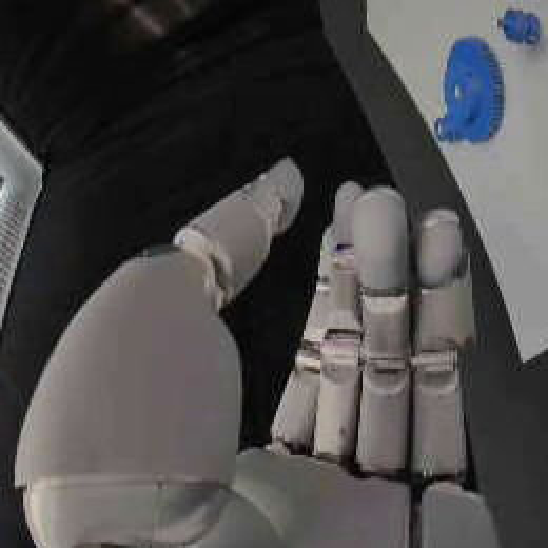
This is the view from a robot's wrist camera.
| depth reading for the surface at (102, 197) | 1.206 m |
| nearest pick (the surface at (336, 43), the surface at (95, 49)) | the surface at (336, 43) |
| the surface at (95, 218) camera distance | 1.168 m |
| camera depth of the surface at (55, 47) | 1.020 m |
| the surface at (256, 22) distance to camera | 1.115 m |
